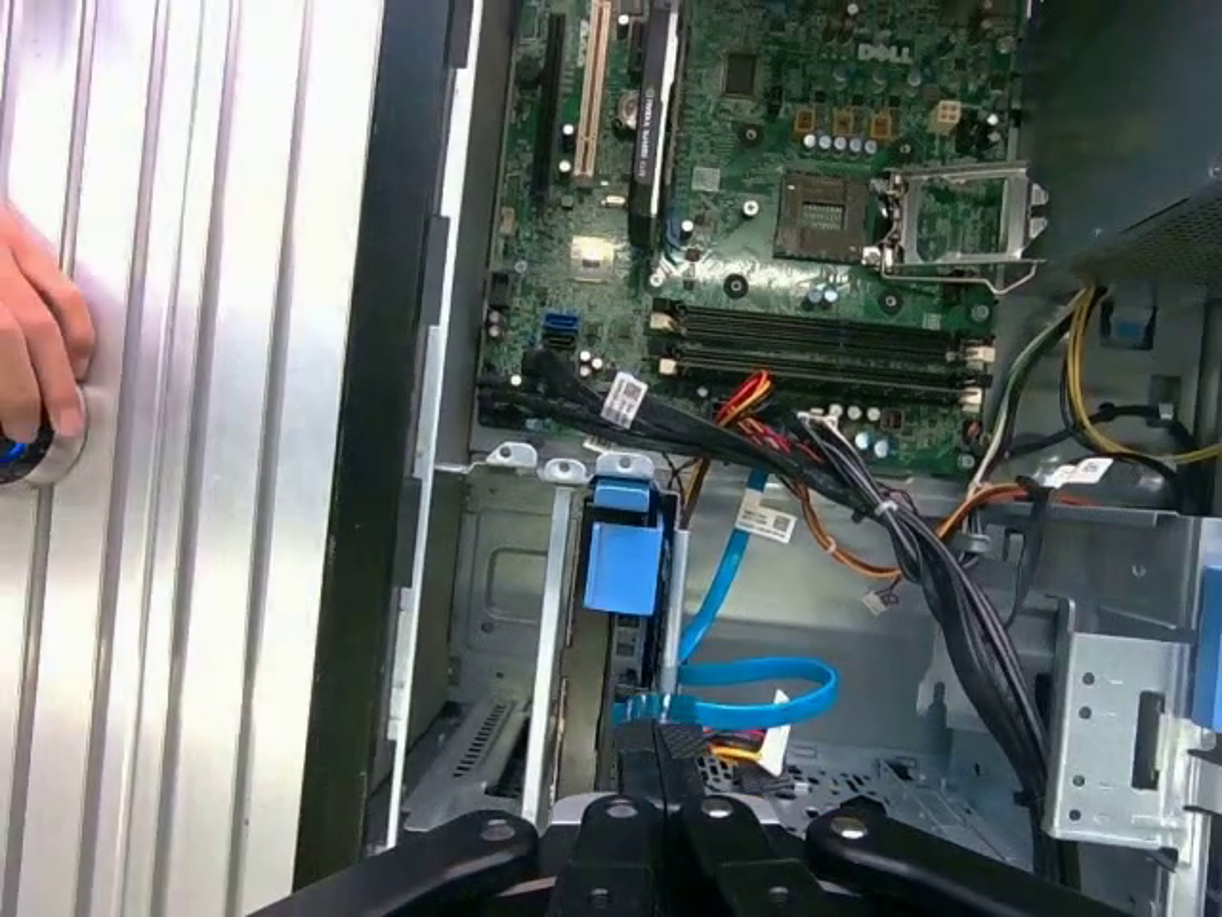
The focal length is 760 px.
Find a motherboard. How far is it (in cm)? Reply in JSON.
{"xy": [749, 186], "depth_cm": 36.8}
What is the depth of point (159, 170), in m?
0.40
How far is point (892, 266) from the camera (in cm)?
35.9
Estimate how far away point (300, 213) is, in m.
0.39
